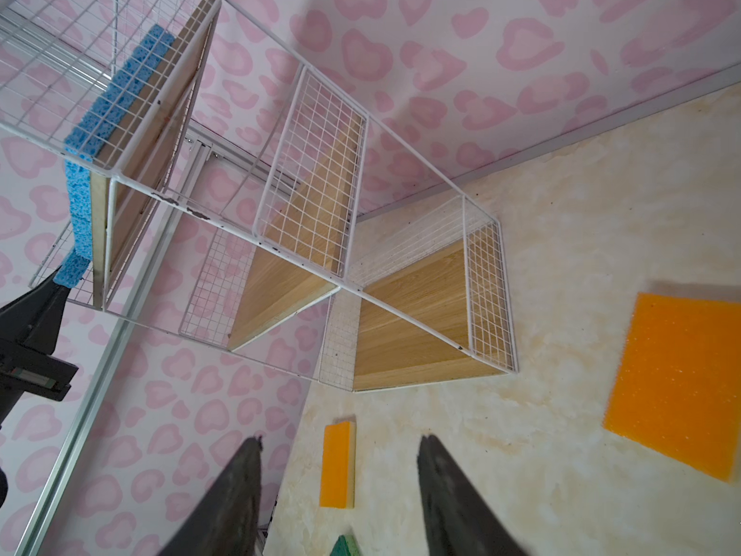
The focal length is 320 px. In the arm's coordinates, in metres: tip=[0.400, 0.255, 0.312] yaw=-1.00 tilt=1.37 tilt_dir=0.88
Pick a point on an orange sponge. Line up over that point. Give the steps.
Orange sponge: at (678, 406)
Spot straight below the gripper: (688, 522)
Error right in the image ≈ 0.036 m, after correcting for the viewing angle (in raw pixels, the point is left of the landing spot)
Error up in the image ≈ 0.061 m
Image right, in the arm's axes = (cos(yaw), sin(yaw)) = (cos(-1.00), sin(-1.00)) = (0.540, -0.841)
Image up, in the arm's axes = (-sin(yaw), cos(yaw)) = (0.841, 0.540)
Move = error right × image right + error up × image up = 0.036 × (0.540, -0.841) + 0.061 × (0.841, 0.540) = (0.071, 0.003) m
Target = tip + move = (0.400, 0.255) + (0.071, 0.003) = (0.471, 0.258) m
Length of the move = √(0.071² + 0.003²) = 0.071 m
Lined up to begin with (within 0.02 m)? 0.071 ≥ 0.02, so no
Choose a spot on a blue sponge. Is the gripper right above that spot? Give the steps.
Blue sponge: at (88, 136)
Spot straight below the gripper: (688, 522)
Error right in the image ≈ -0.060 m
Error up in the image ≈ 0.145 m
Image right, in the arm's axes = (cos(yaw), sin(yaw)) = (cos(-1.00), sin(-1.00)) = (0.540, -0.841)
Image up, in the arm's axes = (-sin(yaw), cos(yaw)) = (0.841, 0.540)
Move = error right × image right + error up × image up = -0.060 × (0.540, -0.841) + 0.145 × (0.841, 0.540) = (0.090, 0.129) m
Target = tip + move = (0.400, 0.255) + (0.090, 0.129) = (0.490, 0.384) m
Length of the move = √(0.090² + 0.129²) = 0.157 m
Lined up (within 0.02 m)? 0.157 ≥ 0.02, so no
